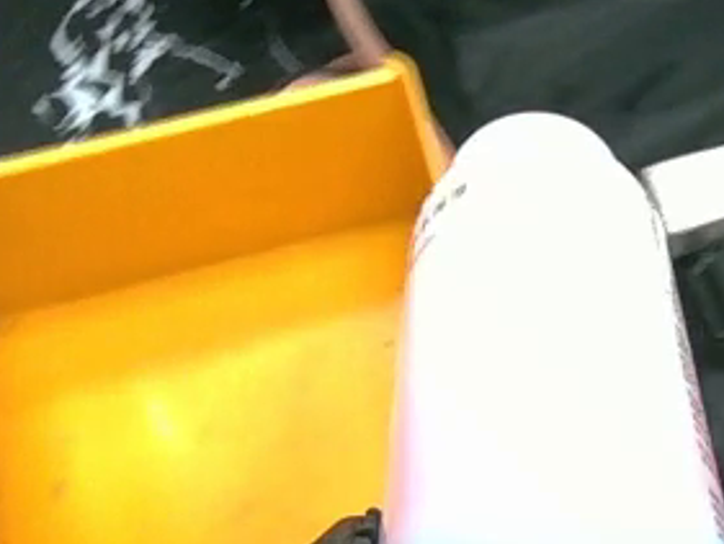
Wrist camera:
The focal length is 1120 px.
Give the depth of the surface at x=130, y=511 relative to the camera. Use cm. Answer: 36.9 centimeters.
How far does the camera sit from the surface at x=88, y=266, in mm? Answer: 393 millimeters.
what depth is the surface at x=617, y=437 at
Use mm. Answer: 119 millimeters.
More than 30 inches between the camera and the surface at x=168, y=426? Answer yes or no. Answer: No.
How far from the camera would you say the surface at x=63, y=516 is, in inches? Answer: 14.7 inches.
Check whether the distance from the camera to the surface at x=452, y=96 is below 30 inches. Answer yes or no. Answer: Yes.
